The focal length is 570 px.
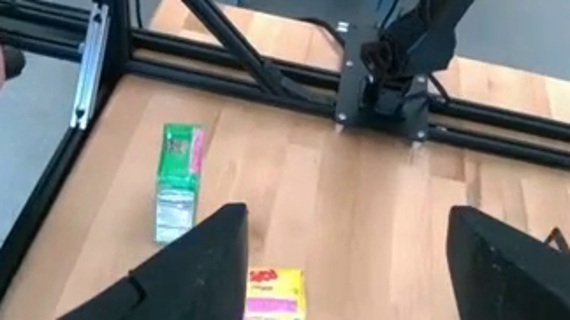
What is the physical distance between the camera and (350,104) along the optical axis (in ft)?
2.50

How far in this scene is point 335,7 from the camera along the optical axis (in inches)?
88.17

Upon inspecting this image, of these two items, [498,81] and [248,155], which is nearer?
[248,155]

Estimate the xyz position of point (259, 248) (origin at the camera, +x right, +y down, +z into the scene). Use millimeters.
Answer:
(-28, 98, 638)

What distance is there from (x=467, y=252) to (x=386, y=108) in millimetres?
670

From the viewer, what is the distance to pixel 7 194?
1.58 m

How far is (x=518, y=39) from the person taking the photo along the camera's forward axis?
2381 mm

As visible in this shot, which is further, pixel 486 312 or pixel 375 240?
pixel 375 240

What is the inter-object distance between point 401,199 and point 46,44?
509 millimetres

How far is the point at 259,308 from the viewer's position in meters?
0.47

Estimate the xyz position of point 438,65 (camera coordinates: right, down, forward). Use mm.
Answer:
(185, -113, 677)

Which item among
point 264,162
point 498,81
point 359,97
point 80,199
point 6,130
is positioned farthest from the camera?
point 6,130

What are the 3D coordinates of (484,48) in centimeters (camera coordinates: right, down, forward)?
(82.5, -46.2, 231.4)

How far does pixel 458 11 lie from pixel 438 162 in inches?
8.73

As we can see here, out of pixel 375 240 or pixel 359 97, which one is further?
pixel 359 97

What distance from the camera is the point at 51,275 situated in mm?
590

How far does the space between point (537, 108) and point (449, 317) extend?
383 mm

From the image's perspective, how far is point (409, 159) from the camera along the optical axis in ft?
2.45

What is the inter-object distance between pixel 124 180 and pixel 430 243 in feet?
1.20

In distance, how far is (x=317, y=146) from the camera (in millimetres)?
740

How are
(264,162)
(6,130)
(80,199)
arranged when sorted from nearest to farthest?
(80,199), (264,162), (6,130)

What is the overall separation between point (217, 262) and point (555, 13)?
2.85m

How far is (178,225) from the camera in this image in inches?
23.35
